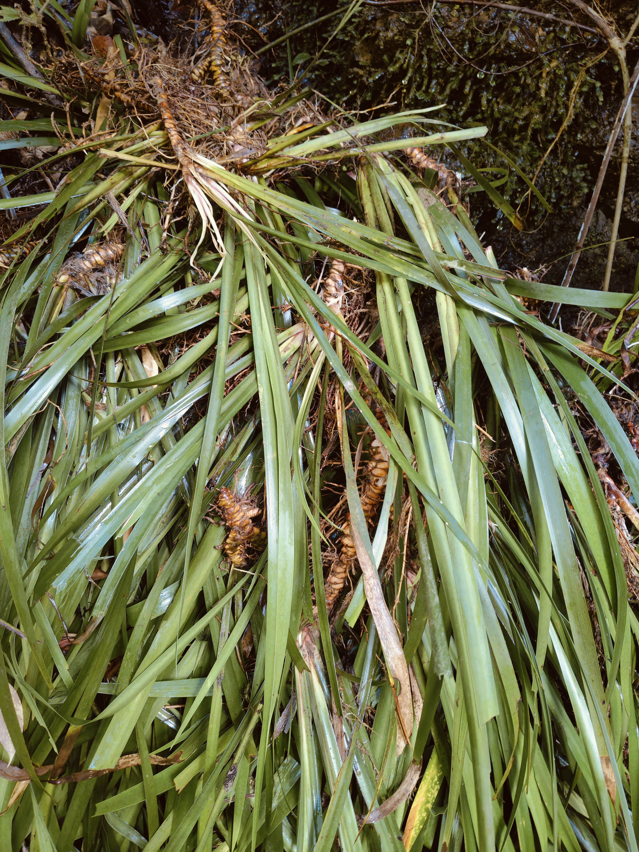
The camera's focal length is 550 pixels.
### What distance separates the dead leaf fragment at pixel [394, 797] from the camera, in meters? Answer in JSON.
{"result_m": 0.276}

### Does the camera see the dry brown leaf at pixel [387, 638] from a shorter distance than the spot at pixel [251, 467]? Answer in JSON.
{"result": true}

### Depth reading at the spot at pixel [450, 578], in meters? Answer in JSON.
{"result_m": 0.263}

### From the camera's viewpoint, is the spot at pixel [410, 63] closer in than the spot at pixel [47, 429]? Answer in JSON.
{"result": false}

